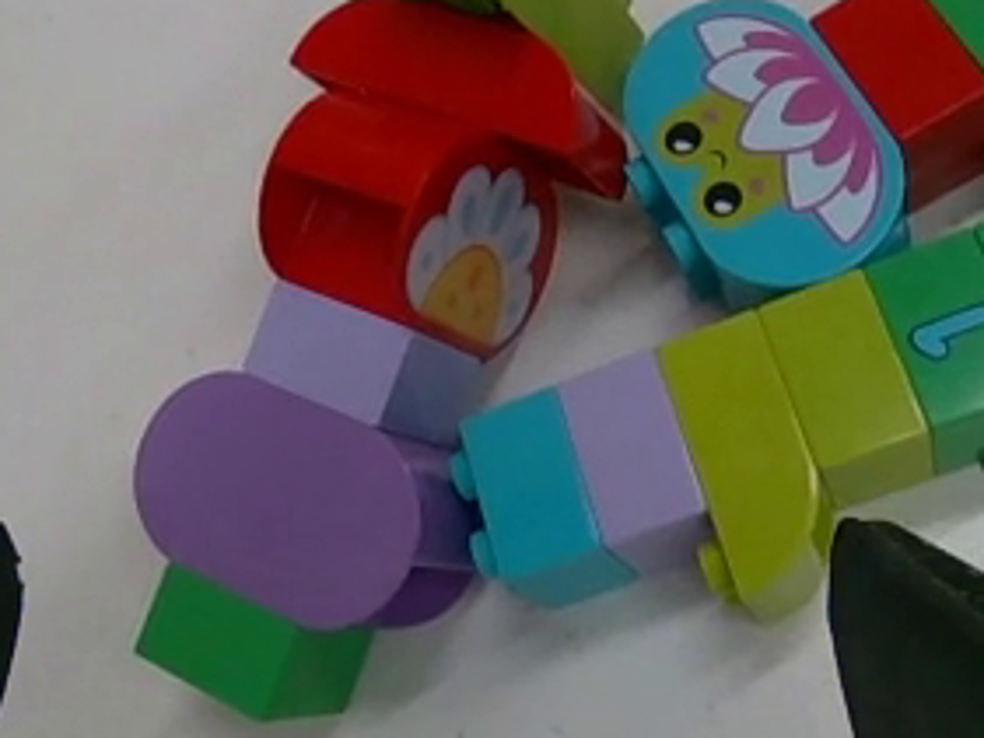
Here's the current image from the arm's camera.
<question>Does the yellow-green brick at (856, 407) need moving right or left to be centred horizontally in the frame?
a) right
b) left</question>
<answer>b</answer>
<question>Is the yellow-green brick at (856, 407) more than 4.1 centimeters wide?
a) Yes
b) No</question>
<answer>b</answer>
